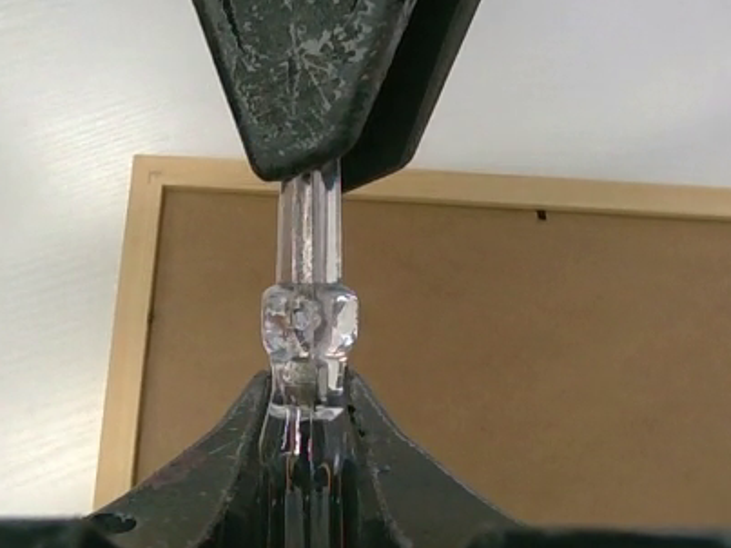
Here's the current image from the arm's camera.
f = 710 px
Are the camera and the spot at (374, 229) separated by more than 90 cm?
Nope
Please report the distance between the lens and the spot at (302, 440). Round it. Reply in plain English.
Looks like 11 cm.
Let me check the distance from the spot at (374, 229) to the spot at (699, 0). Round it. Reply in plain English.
My estimate is 24 cm.
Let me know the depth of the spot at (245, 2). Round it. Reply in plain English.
Around 8 cm.
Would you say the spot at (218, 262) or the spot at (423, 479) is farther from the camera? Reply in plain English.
That would be the spot at (218, 262).
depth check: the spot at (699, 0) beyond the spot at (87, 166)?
Yep
